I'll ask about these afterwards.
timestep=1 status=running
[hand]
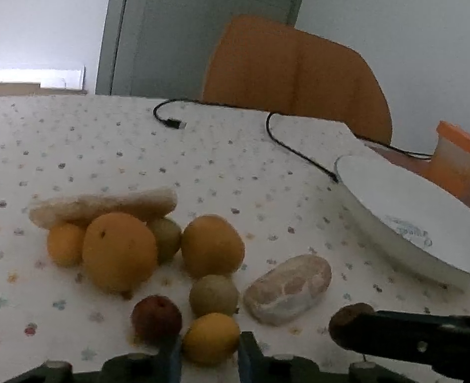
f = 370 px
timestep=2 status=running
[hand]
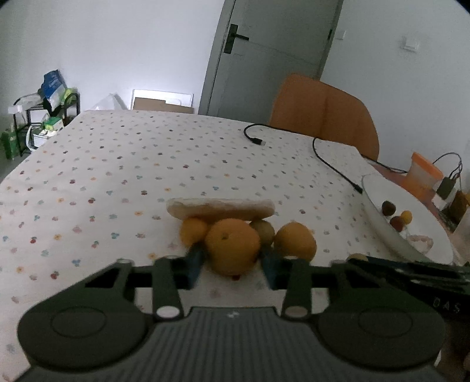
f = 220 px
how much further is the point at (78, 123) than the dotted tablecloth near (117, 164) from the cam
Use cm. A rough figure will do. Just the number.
7
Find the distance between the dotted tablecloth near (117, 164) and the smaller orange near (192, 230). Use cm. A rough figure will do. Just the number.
15
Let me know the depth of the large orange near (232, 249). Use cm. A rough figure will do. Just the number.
14
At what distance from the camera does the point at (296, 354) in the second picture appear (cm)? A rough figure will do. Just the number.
4
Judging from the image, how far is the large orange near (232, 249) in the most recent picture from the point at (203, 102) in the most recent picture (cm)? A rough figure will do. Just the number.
157
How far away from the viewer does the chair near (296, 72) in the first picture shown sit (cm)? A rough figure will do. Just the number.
81
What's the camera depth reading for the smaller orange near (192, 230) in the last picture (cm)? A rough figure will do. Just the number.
16
